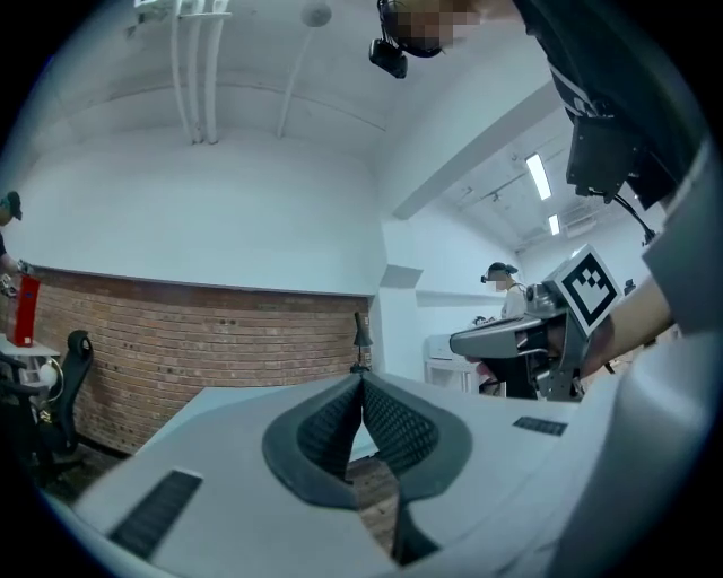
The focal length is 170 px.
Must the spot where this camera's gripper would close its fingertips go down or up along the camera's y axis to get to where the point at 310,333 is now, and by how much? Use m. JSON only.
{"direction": "down", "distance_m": 0.299}

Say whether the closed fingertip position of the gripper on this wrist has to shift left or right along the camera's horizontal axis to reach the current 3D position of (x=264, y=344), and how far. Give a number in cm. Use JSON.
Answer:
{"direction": "left", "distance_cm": 66.7}

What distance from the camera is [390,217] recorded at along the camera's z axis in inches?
56.31

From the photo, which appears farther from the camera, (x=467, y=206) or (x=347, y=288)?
(x=467, y=206)

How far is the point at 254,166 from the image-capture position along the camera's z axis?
3.780ft

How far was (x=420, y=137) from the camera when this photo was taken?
3.629 ft

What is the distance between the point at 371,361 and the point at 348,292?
2.093 ft

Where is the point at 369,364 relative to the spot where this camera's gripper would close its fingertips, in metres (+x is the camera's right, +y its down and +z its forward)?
(0.076, 0.616, 1.286)

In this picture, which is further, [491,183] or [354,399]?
[491,183]

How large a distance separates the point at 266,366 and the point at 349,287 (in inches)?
33.06

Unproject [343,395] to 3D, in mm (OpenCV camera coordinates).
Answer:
(-9, 62, 87)

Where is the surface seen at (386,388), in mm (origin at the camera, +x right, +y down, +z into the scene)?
(15, 57, 86)

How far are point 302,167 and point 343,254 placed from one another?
0.961m

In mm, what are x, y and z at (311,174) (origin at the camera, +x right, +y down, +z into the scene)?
(-459, -1058, 1400)

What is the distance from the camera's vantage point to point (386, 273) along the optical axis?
133.7 centimetres

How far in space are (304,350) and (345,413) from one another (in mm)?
1231

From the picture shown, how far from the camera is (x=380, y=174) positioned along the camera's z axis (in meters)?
1.642

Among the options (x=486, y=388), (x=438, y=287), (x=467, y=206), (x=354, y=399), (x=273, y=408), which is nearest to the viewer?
(x=273, y=408)

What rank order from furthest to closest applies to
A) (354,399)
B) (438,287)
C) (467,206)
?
1. (467,206)
2. (438,287)
3. (354,399)

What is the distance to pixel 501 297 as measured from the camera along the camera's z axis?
272.9 cm

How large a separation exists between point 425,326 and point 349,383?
181.8 centimetres

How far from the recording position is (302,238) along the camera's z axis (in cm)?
122.7

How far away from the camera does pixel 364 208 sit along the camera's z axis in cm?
159.3

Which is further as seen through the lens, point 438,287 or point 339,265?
point 438,287

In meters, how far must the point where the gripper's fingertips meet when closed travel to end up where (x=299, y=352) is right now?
1.219

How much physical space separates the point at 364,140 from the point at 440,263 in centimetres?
168.1

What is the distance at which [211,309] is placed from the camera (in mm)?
936
